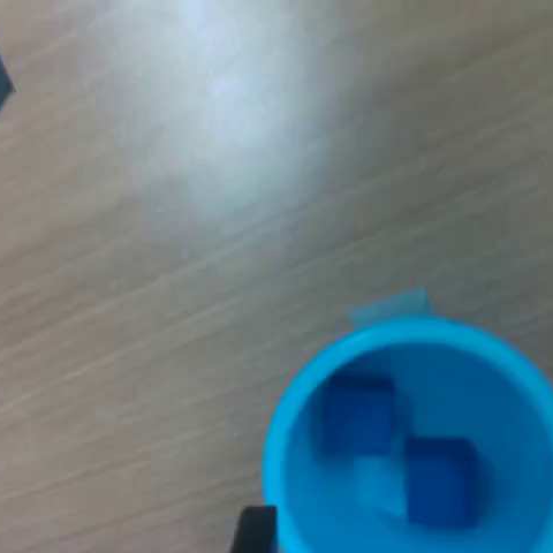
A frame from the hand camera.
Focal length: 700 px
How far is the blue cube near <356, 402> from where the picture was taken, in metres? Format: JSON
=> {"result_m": 0.273}
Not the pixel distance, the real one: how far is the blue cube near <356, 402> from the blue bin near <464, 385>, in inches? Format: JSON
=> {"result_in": 1.8}
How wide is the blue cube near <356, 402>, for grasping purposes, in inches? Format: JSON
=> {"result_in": 1.1}
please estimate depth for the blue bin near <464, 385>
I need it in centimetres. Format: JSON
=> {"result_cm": 28.5}
